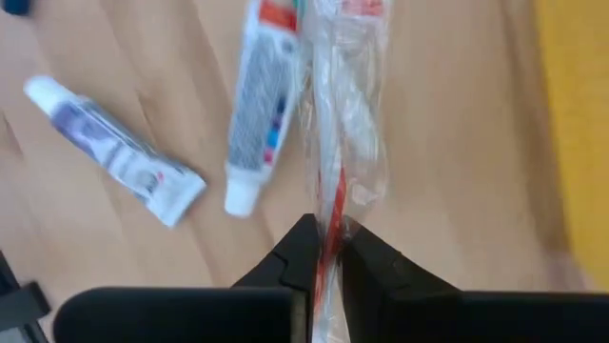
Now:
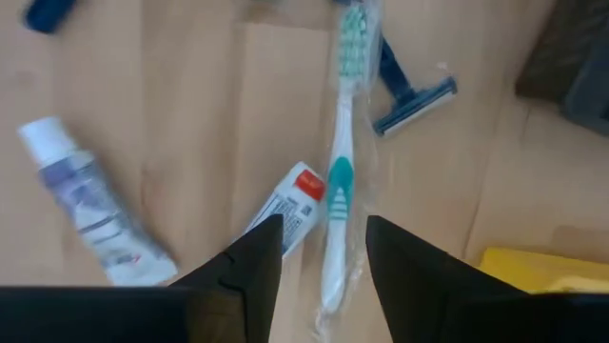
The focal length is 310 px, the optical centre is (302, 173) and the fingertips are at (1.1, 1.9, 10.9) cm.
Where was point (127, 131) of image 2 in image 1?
[112, 69]
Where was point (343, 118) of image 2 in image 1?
out of view
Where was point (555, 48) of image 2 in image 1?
out of view
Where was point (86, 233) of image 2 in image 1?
[110, 166]
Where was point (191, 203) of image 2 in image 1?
[191, 110]
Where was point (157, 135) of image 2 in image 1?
[137, 61]
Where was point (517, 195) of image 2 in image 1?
out of view
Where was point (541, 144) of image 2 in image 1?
out of view
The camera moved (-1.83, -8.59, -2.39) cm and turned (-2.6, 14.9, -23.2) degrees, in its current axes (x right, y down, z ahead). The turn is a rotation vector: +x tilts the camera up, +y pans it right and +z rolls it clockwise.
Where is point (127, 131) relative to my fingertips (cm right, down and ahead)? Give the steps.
Match in image 1: (112, 69)
Lens distortion: small
Corrected for the turn = (112, 69) rotated by (2.6, -14.9, 23.2) degrees = (52, -71)
Shift in y = -71 - 131 = -202 px
Pixels from centre = -71 - 173 = -244 px
Depth = (focal length * move down - pixels from centre * move ahead) / shift = (310 * (-8.59) - (-244) * (-2.39)) / (-202) = (-2662.9 - 583.16) / (-202) = -3246.06 / (-202) = 16.1 cm
Right of the camera = (x - centre x) * depth / focal length = (127 - 302) * 16.1 / 310 = -9.1 cm
Down from the camera = (y - centre y) * depth / focal length = (131 - 173) * 16.1 / 310 = -2.2 cm
Offset = (right, down, depth) - fingertips = (-9.1, -2.2, 16.1) - (1.1, 1.9, 10.9) = (-10.2, -4.1, 5.2) cm
Is that point where the fingertips would close? no
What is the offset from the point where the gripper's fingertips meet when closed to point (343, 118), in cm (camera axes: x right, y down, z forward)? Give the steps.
Match in image 1: out of view, so can't triangulate
Depth ~ 15.0 cm
Right of the camera = (x - centre x) * depth / focal length = (343 - 302) * 15.0 / 310 = 2.0 cm
Down from the camera = (y - centre y) * depth / focal length = (118 - 173) * 15.0 / 310 = -2.7 cm
Offset = (right, down, depth) - fingertips = (2.0, -2.7, 15.0) - (1.1, 1.9, 10.9) = (0.9, -4.6, 4.1) cm
Is that point where the fingertips would close? no
